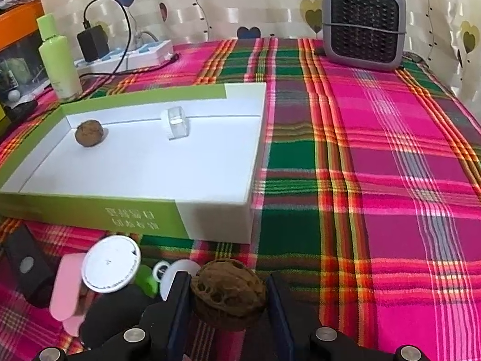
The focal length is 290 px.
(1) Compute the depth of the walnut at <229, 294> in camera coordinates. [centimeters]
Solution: That's 10.3 centimeters.
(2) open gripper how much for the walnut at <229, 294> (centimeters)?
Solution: Close to 2.6 centimeters.
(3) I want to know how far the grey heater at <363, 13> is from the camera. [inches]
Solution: Close to 10.8 inches.
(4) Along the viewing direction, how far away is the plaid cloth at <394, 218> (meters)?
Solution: It's about 0.163 meters away.
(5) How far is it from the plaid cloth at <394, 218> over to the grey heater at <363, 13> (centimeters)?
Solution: Around 28.9 centimeters.
